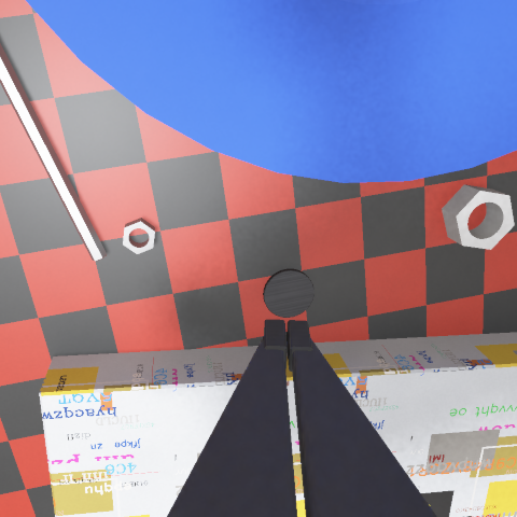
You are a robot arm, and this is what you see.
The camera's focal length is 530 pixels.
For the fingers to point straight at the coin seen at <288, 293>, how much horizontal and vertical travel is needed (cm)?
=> right: 0.2cm and up: 0.2cm
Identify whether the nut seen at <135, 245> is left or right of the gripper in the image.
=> left
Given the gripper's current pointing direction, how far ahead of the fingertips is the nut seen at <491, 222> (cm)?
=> approx. 3.4cm
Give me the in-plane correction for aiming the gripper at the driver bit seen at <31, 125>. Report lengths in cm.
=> left: 7.5cm and up: 6.1cm
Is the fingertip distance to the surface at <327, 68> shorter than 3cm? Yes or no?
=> no
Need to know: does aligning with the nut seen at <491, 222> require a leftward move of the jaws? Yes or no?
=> no
